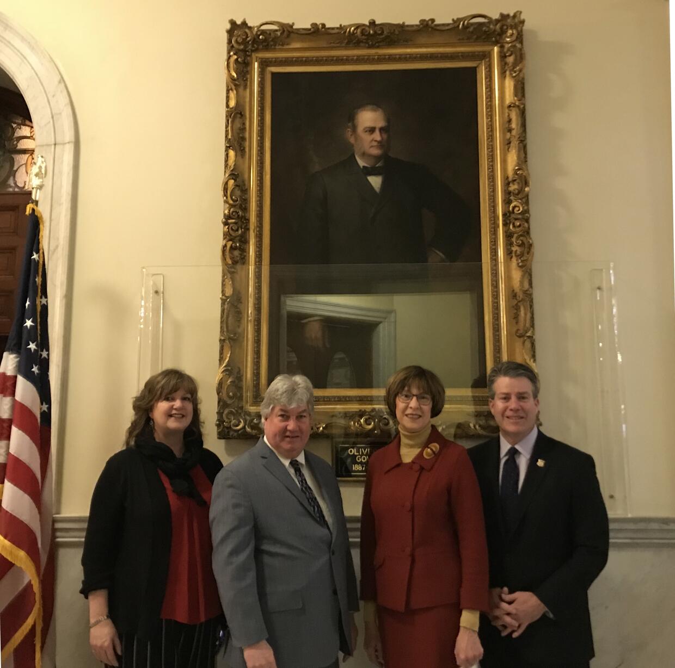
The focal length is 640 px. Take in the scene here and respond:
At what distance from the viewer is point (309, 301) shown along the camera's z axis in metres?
3.41

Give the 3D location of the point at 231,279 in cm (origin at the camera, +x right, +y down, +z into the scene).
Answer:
(-57, -30, 345)

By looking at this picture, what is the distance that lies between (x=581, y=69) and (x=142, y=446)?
10.3ft

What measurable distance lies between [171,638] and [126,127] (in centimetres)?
276

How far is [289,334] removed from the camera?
134 inches

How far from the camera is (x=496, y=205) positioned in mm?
3508

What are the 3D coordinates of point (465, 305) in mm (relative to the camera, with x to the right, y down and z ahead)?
(679, -148, 3387)

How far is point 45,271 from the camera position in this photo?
3309 millimetres

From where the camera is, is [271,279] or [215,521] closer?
[215,521]

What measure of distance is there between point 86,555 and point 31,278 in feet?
4.69

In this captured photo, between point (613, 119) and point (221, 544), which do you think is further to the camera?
point (613, 119)

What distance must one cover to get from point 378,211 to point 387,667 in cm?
225

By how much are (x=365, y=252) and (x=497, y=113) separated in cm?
108

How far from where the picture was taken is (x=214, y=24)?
378 centimetres

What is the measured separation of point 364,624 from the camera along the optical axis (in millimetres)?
2557

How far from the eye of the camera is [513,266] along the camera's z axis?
11.3ft

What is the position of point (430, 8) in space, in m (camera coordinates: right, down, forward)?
(0.54, -1.89, 3.71)

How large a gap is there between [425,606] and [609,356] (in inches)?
68.3

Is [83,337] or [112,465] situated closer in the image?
[112,465]

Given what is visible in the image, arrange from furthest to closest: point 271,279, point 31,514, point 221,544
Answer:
point 271,279, point 31,514, point 221,544

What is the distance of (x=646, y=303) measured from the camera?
3.45 m

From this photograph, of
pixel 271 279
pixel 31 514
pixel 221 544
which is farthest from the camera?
pixel 271 279

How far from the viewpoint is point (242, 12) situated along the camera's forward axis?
3771 mm
